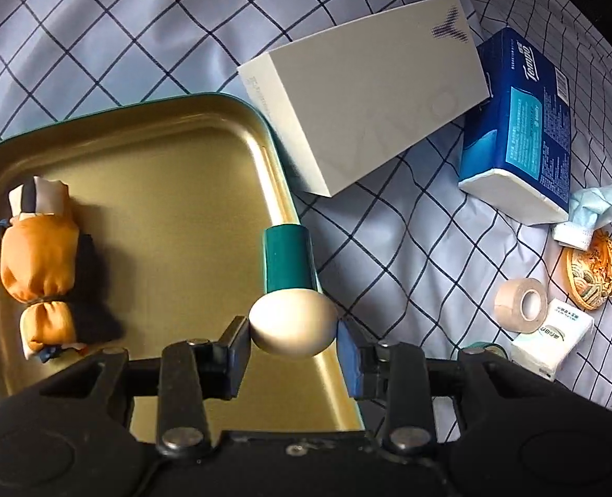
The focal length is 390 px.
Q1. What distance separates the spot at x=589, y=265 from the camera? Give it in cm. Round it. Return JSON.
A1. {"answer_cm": 30}

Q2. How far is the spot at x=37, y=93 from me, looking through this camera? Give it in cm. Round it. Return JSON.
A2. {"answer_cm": 21}

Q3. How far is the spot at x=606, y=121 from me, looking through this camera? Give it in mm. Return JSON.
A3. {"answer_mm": 431}

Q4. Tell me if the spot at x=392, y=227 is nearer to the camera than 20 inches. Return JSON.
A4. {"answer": true}

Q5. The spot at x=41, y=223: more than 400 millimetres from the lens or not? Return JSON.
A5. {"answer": false}

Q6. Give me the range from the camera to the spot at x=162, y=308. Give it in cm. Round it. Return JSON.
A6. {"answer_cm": 23}

